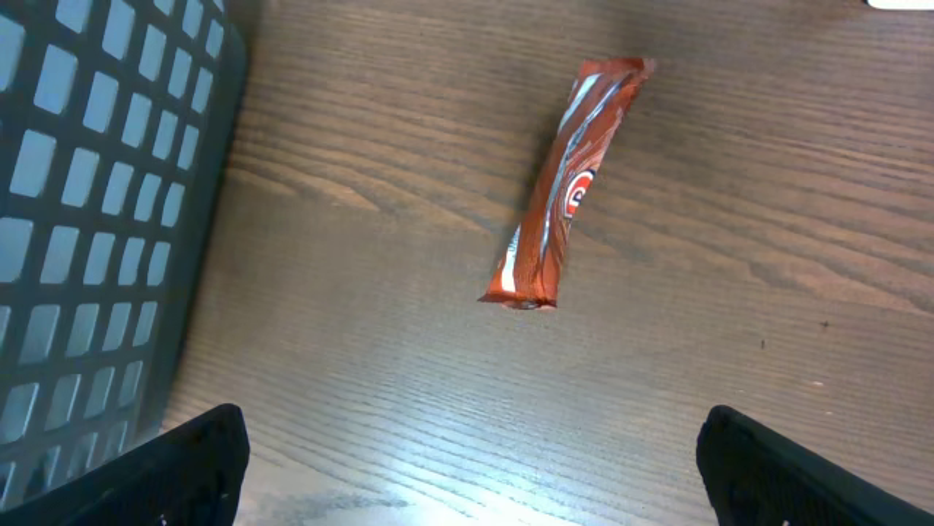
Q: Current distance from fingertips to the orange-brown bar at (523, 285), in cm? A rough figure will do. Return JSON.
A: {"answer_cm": 18}
